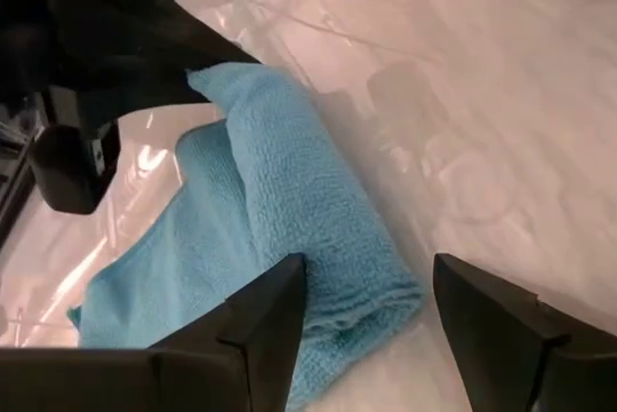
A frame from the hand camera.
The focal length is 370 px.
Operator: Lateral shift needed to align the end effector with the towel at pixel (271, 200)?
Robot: 0.036 m to the left.
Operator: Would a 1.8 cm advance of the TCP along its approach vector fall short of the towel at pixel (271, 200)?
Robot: Yes.
